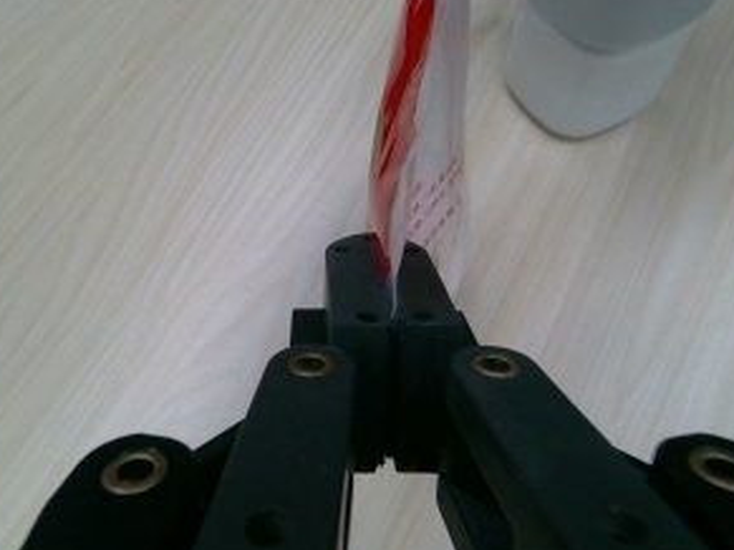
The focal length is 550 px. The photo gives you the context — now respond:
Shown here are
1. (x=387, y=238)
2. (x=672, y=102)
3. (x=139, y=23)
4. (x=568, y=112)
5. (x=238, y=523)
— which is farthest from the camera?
(x=139, y=23)

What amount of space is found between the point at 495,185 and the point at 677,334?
11.5 cm

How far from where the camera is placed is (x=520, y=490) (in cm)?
5.9

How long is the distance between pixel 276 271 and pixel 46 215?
0.501 ft

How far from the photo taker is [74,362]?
280 mm

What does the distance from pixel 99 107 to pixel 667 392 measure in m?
0.370

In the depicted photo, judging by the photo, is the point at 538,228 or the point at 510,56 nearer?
the point at 538,228

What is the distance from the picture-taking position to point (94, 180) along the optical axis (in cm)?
33.1

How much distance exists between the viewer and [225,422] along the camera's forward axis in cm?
26.1

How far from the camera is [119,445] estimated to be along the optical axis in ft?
0.204

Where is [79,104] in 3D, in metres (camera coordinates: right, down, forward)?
(-0.195, -0.115, 0.359)

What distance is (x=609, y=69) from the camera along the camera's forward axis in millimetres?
271

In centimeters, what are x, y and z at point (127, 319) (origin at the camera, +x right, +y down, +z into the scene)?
(-13.0, 2.4, 28.9)

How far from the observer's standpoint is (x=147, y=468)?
0.061 m

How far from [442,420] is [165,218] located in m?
0.266

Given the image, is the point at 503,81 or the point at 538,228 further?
the point at 503,81

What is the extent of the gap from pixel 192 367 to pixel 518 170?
20.5 centimetres

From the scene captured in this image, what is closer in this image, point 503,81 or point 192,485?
point 192,485

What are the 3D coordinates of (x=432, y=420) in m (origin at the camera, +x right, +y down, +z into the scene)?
(0.011, 0.024, 0.090)

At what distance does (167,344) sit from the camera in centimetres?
28.1

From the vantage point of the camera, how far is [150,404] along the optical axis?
26.7 centimetres

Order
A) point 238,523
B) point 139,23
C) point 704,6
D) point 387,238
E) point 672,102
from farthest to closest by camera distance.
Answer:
1. point 139,23
2. point 672,102
3. point 704,6
4. point 387,238
5. point 238,523
